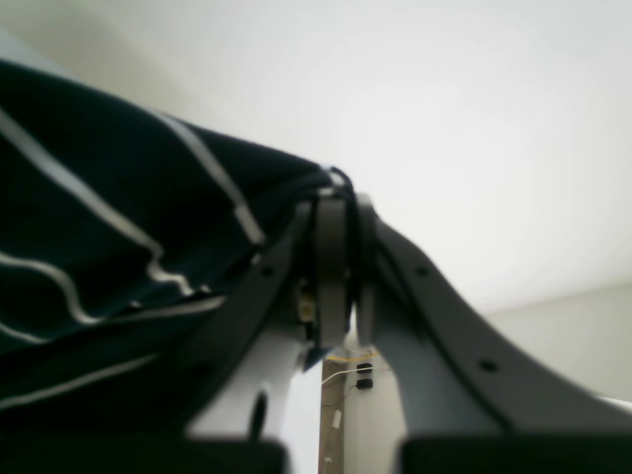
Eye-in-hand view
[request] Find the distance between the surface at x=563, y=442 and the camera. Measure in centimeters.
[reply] 3.6cm
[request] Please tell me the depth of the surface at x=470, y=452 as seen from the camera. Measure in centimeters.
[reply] 3.8cm
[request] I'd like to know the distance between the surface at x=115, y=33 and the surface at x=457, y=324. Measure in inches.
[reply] 23.0in
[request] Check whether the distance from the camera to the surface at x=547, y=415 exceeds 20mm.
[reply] yes
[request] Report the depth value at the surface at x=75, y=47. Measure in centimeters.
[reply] 50.7cm
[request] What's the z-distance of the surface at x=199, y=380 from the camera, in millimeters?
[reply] 58mm
